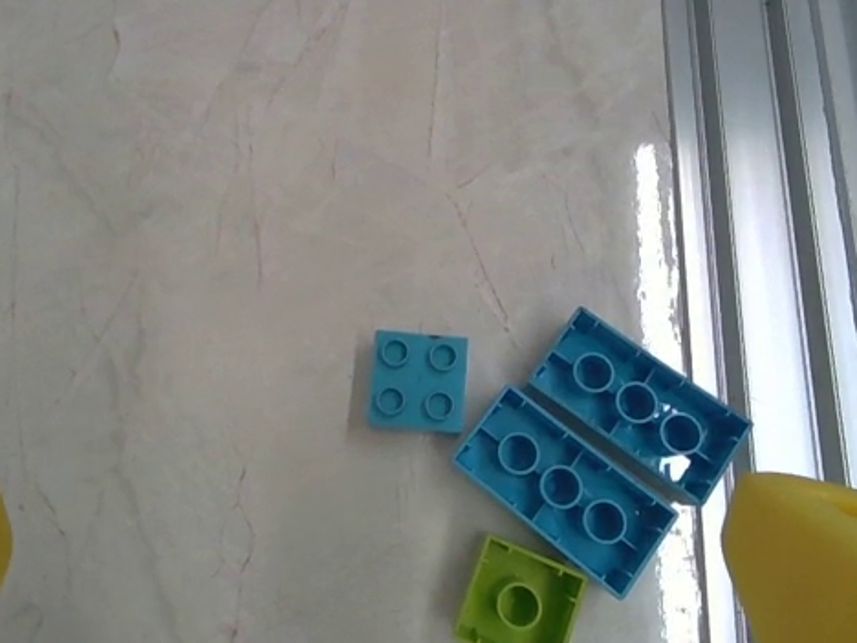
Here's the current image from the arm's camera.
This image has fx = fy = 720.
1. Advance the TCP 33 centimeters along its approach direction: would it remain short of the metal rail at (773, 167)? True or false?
false
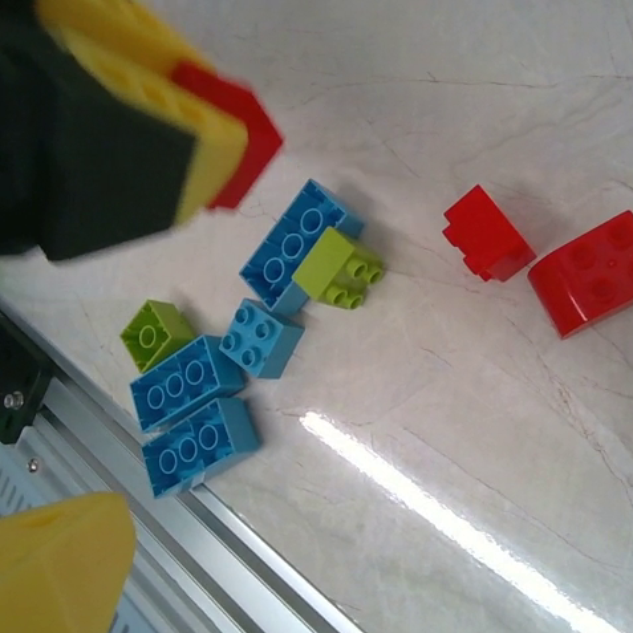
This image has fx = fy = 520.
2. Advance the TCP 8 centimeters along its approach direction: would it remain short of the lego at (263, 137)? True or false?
true
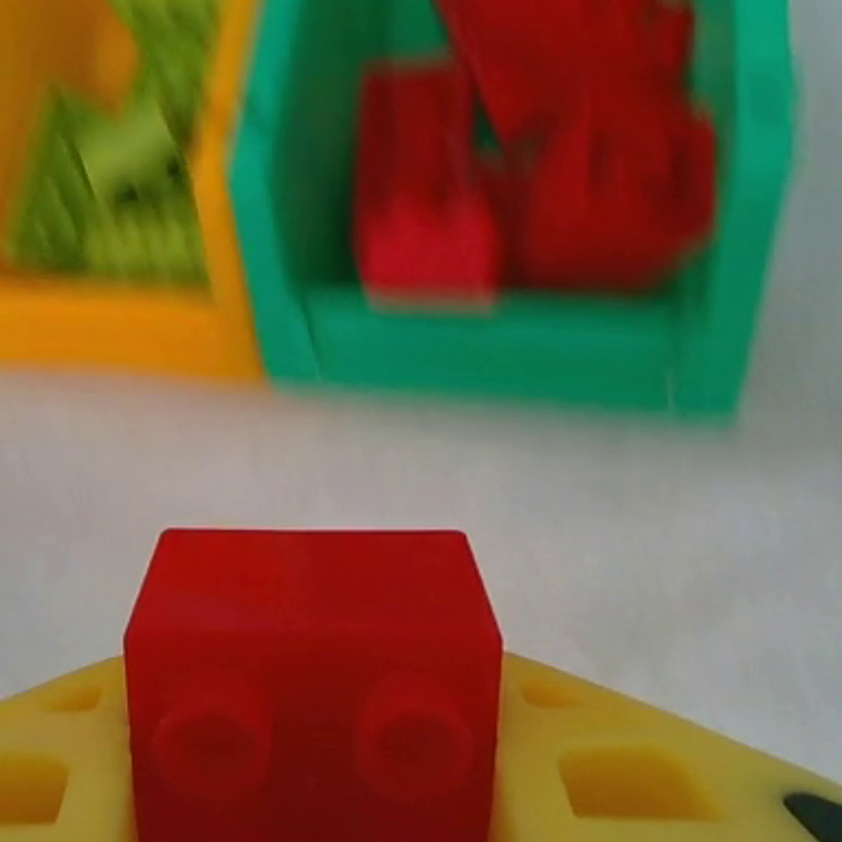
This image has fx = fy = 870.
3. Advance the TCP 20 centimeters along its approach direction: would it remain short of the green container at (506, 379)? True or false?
false
